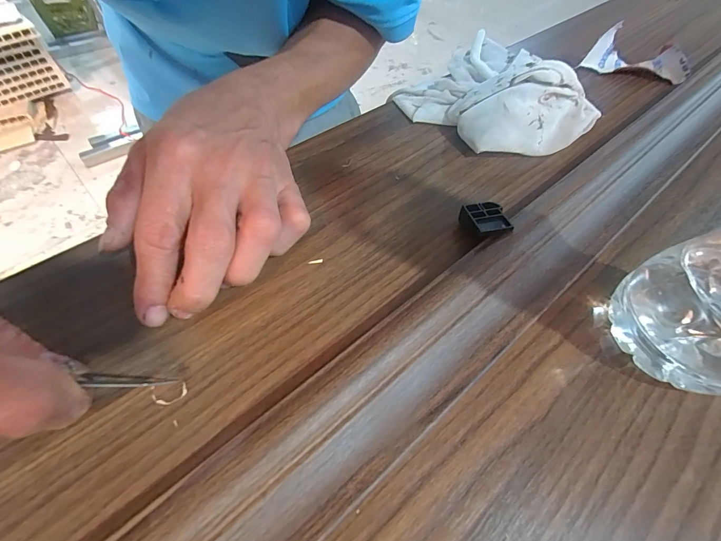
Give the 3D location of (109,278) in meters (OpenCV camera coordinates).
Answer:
(-0.136, 0.004, 0.178)

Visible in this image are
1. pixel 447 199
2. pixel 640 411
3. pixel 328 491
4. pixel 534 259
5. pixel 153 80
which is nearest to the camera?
pixel 328 491

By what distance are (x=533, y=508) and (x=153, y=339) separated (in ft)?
0.587

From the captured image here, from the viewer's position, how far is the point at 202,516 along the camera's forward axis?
110 mm

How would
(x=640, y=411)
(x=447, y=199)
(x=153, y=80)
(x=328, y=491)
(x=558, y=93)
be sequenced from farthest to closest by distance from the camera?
(x=153, y=80), (x=558, y=93), (x=447, y=199), (x=640, y=411), (x=328, y=491)

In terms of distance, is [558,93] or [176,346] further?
[558,93]

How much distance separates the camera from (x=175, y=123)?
0.534 feet

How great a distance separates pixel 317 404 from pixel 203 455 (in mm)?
50

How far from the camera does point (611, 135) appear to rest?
248mm

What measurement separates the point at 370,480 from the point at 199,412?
77 mm

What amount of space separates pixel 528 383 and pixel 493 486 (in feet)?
0.152

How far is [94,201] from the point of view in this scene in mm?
1487

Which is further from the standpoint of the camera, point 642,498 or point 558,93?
point 558,93

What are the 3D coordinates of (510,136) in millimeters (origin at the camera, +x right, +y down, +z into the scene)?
(107, -96, 234)

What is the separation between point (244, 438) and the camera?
0.410ft

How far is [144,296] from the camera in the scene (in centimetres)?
15.2

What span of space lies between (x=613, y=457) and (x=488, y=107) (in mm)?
222

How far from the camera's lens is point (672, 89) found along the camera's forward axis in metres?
0.293

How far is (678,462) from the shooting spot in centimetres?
13.3

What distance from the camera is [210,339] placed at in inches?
6.24

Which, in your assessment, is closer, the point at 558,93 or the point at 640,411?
the point at 640,411

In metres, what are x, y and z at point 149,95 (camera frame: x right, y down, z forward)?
(-0.301, -0.250, 0.468)

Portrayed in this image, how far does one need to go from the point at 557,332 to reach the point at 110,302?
0.228 meters
